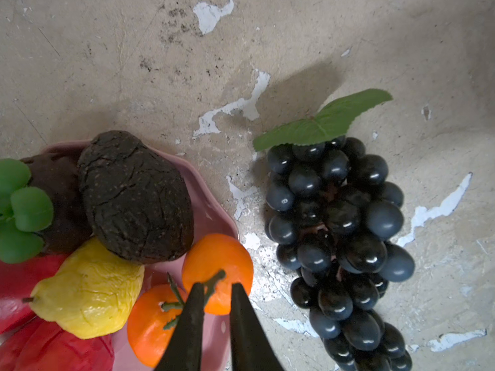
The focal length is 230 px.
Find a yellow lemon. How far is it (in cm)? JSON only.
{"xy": [87, 297], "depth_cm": 12.2}
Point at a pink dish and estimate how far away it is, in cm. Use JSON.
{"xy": [212, 220], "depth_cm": 16.3}
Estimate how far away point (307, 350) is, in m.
0.18
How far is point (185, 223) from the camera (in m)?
0.12
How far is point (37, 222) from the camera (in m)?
0.11
